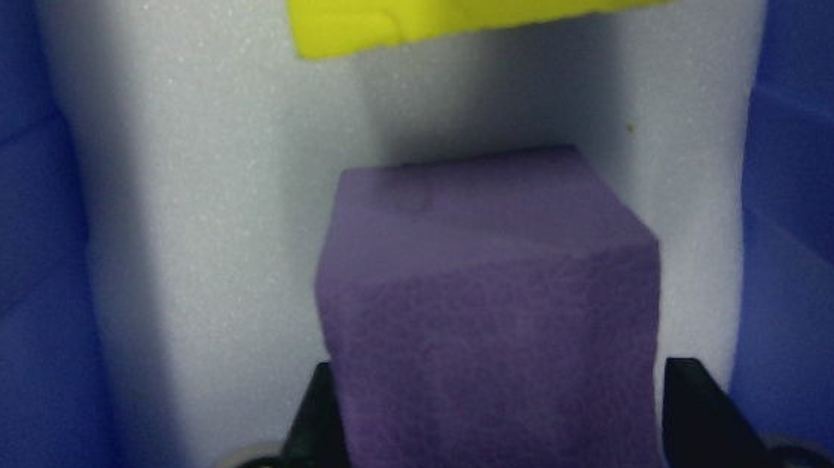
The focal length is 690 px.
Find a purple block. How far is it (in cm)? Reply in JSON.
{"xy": [492, 338], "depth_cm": 12.5}
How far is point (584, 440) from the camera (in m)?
0.13
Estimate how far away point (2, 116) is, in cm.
15.7
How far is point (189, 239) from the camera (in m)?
0.19
